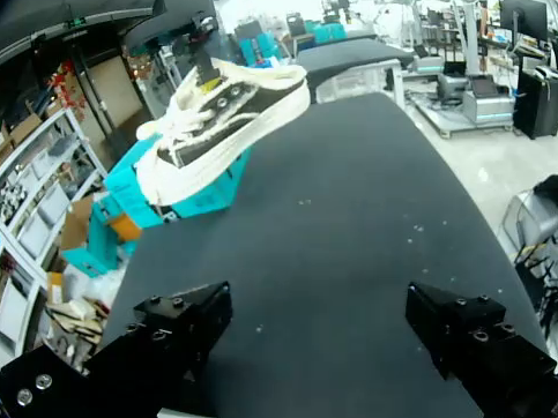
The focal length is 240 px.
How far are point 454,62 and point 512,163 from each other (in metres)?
1.149

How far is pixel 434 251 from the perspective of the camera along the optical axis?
0.256 metres

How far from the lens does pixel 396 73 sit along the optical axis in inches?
43.22

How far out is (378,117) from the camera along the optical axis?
54.0 cm

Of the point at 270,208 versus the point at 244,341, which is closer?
the point at 244,341

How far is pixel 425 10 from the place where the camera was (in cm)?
221.0

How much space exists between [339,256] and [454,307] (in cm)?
24.2

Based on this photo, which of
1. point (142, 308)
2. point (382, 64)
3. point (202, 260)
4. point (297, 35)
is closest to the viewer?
point (142, 308)

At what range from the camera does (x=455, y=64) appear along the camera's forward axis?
59.58 inches

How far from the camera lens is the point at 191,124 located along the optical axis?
0.764 ft

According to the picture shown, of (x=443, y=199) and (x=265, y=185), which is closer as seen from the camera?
(x=443, y=199)

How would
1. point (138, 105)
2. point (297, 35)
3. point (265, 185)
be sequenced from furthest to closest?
point (297, 35), point (138, 105), point (265, 185)

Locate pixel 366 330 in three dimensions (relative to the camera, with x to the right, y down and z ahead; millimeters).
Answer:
(89, 132, 227)

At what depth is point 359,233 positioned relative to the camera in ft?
1.052

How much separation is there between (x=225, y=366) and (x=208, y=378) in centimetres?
3.2

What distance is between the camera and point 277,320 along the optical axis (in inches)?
10.83

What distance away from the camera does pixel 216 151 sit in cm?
23.2

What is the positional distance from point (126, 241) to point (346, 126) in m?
1.734

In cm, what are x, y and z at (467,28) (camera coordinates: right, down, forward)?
(143.8, -150.2, 110.9)

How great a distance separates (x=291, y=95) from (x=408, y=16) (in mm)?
4371

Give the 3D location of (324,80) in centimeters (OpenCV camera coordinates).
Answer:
(22.0, -69.3, 116.7)

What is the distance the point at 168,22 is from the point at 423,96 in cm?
249.2
